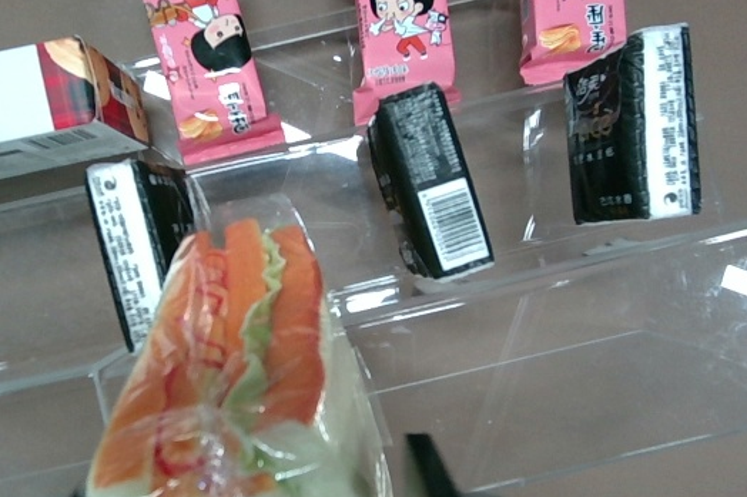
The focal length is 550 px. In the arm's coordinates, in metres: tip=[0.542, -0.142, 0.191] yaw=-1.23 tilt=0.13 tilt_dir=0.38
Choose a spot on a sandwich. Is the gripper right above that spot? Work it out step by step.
Sandwich: at (228, 400)
Going straight down, the gripper lands at: (279, 448)
Gap right in the picture ≈ -0.007 m
Gap up in the picture ≈ 0.025 m
Picture right, in the arm's axes = (cos(yaw), sin(yaw)) = (cos(-1.23), sin(-1.23)) = (0.334, -0.942)
Picture up, in the arm's axes = (-sin(yaw), cos(yaw)) = (0.942, 0.334)
Move = gap right × picture right + gap up × picture up = -0.007 × (0.334, -0.942) + 0.025 × (0.942, 0.334) = (0.021, 0.015) m
New position = tip + move = (0.542, -0.142) + (0.021, 0.015) = (0.563, -0.127) m
Distance to move = √(0.021² + 0.015²) = 0.026 m
Lined up (within 0.02 m)? 0.026 ≥ 0.02, so no
